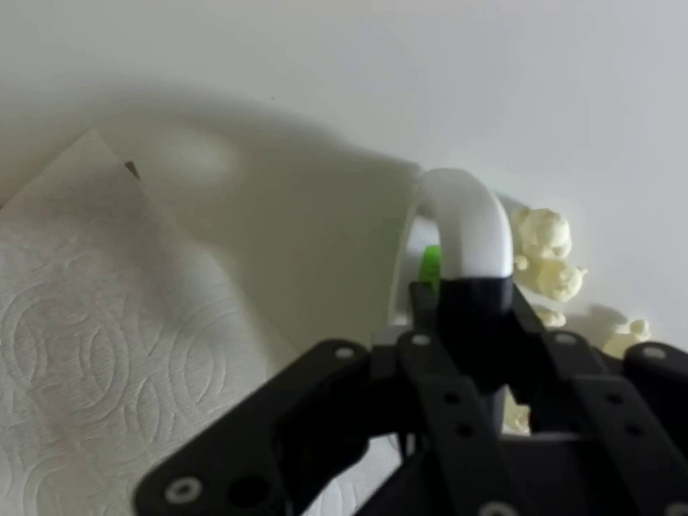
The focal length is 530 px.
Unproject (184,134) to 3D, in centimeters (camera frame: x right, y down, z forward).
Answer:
(-6.0, -4.7, 20.2)

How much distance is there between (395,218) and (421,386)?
109 millimetres

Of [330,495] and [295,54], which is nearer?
[295,54]

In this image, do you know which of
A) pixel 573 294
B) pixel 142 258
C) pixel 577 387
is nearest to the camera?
pixel 577 387

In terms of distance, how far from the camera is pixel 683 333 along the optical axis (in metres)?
0.198

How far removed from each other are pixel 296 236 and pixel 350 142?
42mm

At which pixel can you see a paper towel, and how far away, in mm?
(80, 345), 213 mm

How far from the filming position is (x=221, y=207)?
0.675 feet

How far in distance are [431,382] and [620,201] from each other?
0.436 ft

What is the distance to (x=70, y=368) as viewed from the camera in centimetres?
21.4

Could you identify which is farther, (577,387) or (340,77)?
(340,77)

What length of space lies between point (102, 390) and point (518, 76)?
201 mm

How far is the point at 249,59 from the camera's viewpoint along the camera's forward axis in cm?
19.5

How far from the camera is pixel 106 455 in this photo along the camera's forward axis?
22.0 cm

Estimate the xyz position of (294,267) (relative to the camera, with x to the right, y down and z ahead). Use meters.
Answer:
(-0.019, 0.004, 0.208)

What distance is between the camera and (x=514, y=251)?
0.197 metres

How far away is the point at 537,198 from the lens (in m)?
0.195

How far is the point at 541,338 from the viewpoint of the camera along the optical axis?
4.98 inches
